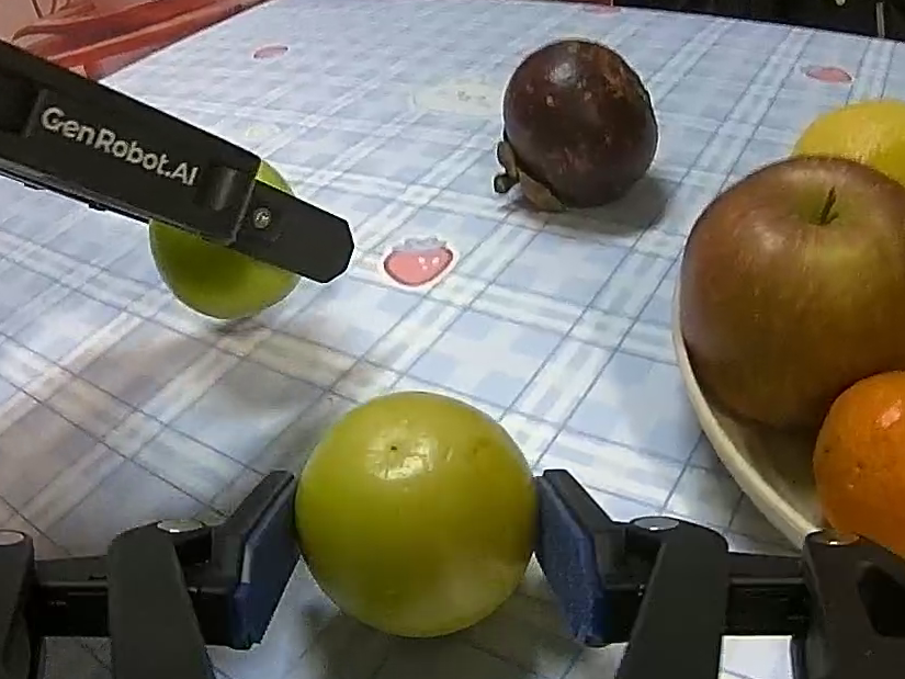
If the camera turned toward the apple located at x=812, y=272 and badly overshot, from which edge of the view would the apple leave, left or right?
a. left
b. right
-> a
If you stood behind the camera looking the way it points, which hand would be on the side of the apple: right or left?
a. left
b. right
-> b
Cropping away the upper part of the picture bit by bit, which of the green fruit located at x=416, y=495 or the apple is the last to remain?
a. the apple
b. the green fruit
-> b
